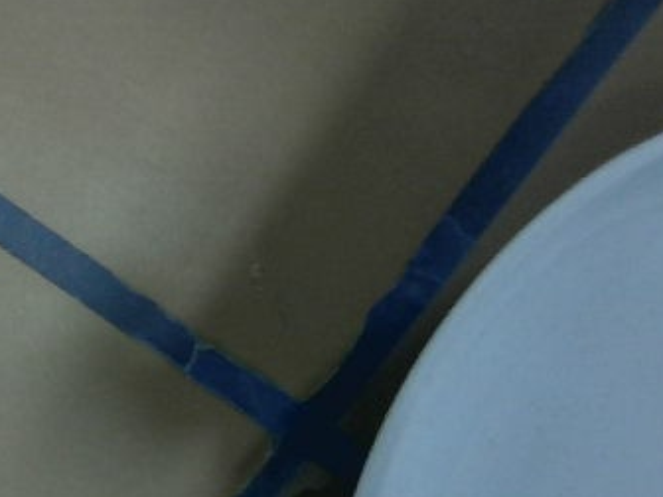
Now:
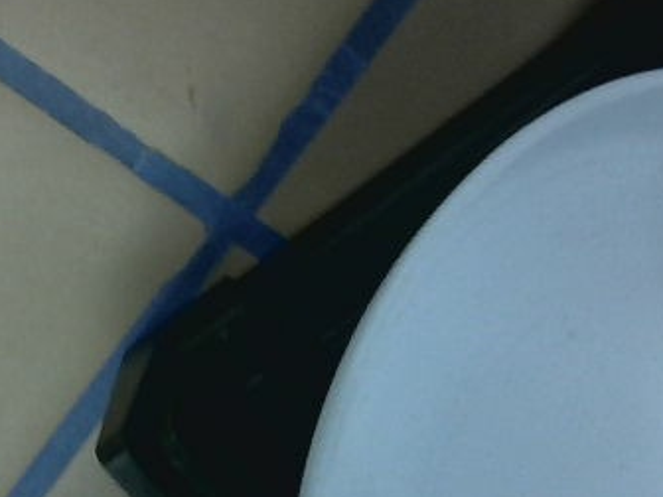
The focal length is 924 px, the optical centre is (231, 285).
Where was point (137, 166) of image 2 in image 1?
[187, 364]
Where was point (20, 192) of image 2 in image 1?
[42, 394]
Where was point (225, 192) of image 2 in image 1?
[298, 396]
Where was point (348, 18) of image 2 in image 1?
[453, 186]
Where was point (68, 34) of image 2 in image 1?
[105, 205]
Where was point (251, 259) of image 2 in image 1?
[328, 476]
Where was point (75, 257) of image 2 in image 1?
[109, 473]
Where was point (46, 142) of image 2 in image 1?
[75, 335]
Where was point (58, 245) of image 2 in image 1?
[87, 458]
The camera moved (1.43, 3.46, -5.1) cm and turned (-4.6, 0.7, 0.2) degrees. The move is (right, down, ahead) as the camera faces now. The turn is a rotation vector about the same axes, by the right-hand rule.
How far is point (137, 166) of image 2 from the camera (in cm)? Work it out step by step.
In image 1: (187, 364)
Lens distortion: small
Corrected for the turn = (187, 364) rotated by (4.6, -0.7, -0.2) degrees = (176, 290)
Shift in y = 290 − 166 = 124 px
Pixels from centre = 290 − 285 = 5 px
Depth = (focal length × move down − pixels from centre × move ahead) / shift = (924 × 3.46 − 5 × (-5.1)) / 124 = (3197.04 − (-25.5)) / 124 = 3222.54 / 124 = 26.0 cm
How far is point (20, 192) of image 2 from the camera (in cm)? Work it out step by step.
In image 1: (42, 394)
Lens distortion: small
Corrected for the turn = (42, 394) rotated by (4.6, -0.7, -0.2) degrees = (32, 320)
Shift in y = 320 − 192 = 128 px
Pixels from centre = 320 − 285 = 35 px
Depth = (focal length × move down − pixels from centre × move ahead) / shift = (924 × 3.46 − 35 × (-5.1)) / 128 = (3197.04 − (-178.5)) / 128 = 3375.54 / 128 = 26.4 cm
